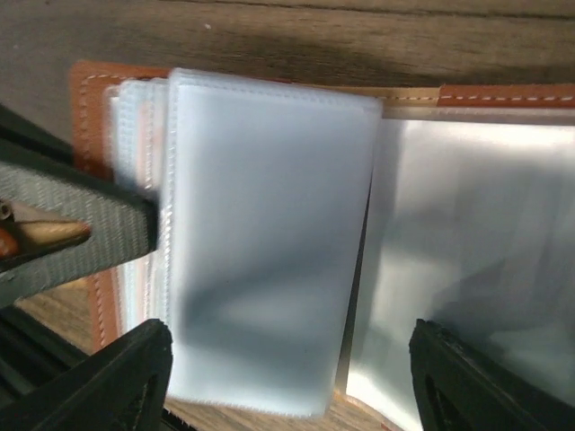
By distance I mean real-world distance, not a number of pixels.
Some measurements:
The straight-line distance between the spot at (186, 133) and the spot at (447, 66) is 7.6 cm.
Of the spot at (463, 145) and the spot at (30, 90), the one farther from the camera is the spot at (30, 90).
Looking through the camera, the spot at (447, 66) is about 10.1 cm away.
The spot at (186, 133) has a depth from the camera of 8.6 cm.
